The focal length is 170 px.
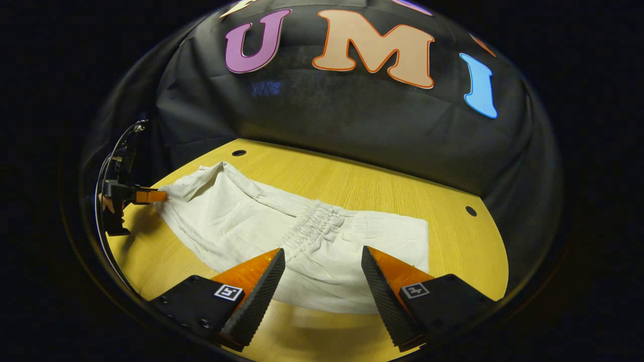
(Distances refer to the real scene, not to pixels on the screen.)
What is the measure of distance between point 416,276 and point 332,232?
0.190 metres

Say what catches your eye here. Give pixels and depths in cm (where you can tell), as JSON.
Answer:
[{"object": "yellow wooden table", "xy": [382, 186], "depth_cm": 46.8}, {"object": "gathered elastic band", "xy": [314, 226]}]

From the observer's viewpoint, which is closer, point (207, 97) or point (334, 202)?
point (334, 202)

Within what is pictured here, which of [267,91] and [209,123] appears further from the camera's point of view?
[209,123]

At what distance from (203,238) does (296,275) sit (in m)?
0.191

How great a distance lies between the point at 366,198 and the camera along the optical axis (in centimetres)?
41.1

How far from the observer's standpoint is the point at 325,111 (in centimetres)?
47.7

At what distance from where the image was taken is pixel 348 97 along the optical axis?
425 mm

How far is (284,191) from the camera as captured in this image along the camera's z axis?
0.371 metres

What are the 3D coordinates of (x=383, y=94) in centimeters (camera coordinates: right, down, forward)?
(18.3, -31.0, 38.8)

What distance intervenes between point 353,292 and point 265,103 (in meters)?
0.654

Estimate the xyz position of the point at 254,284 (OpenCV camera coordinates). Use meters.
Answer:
(-0.044, 0.073, 0.078)

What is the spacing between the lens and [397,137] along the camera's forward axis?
462mm

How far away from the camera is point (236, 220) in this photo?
0.278 metres

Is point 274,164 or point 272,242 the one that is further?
point 274,164

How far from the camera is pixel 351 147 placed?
1.766ft

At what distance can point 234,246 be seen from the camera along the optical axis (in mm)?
227

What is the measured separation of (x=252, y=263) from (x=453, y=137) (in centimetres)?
61.2
